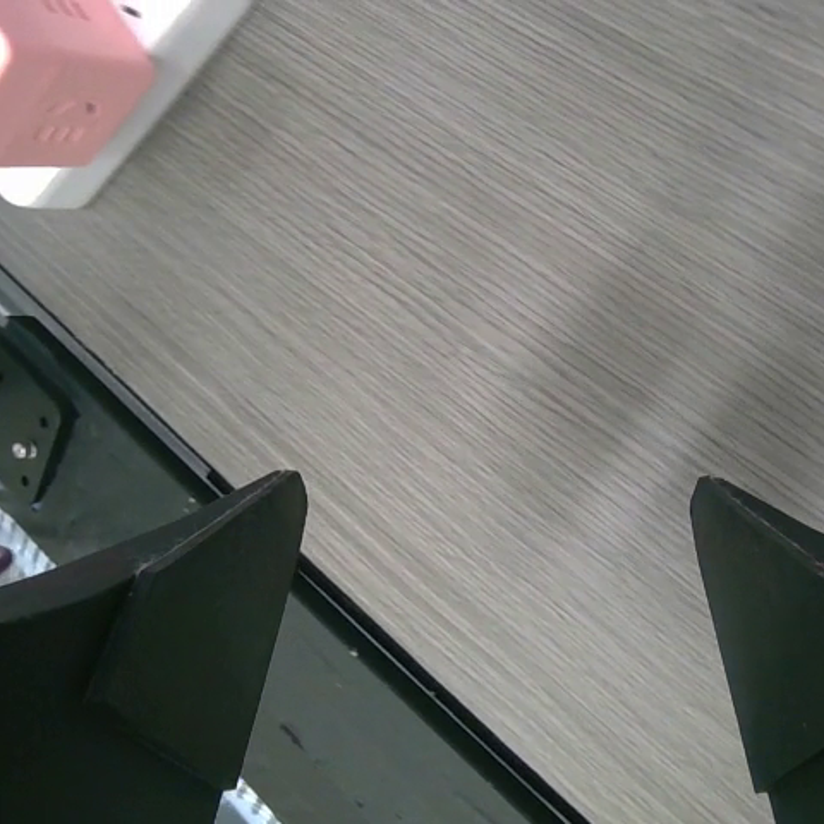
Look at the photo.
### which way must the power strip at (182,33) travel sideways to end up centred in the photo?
right

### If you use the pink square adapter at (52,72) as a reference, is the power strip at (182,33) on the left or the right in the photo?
right

